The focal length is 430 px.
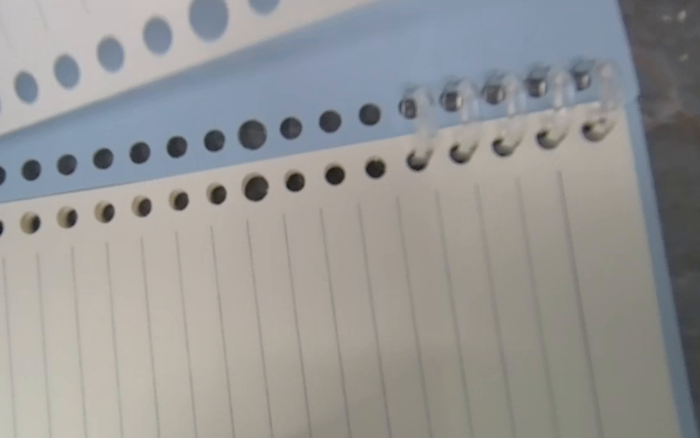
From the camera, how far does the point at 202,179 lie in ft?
0.325

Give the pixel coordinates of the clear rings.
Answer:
(512,98)

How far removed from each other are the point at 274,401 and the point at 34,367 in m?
0.058

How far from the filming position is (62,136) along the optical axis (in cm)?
9.7

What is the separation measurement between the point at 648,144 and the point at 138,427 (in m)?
0.134

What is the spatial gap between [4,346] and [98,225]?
0.036m

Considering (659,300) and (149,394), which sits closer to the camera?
(149,394)

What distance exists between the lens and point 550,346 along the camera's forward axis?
0.104m

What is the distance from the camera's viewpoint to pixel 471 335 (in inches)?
4.01

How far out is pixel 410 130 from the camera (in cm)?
10.7

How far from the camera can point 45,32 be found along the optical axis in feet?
0.301

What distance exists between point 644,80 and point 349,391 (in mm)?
97

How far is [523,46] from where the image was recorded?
0.382 ft

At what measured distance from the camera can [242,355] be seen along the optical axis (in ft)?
0.309

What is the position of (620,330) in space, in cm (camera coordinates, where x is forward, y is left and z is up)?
(10.7, -5.8, -2.4)

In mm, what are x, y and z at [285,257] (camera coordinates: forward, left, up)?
(98, 16, -8)
